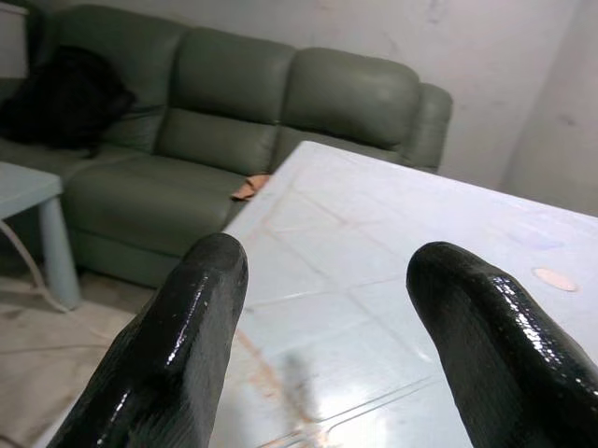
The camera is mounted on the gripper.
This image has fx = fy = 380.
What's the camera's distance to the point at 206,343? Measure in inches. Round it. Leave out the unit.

3

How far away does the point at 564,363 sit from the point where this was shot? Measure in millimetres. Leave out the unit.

58

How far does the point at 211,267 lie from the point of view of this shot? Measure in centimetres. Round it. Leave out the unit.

8

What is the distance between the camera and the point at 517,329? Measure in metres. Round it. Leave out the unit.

0.06

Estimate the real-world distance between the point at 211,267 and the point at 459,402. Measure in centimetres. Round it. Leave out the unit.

6

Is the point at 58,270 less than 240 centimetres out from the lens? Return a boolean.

True

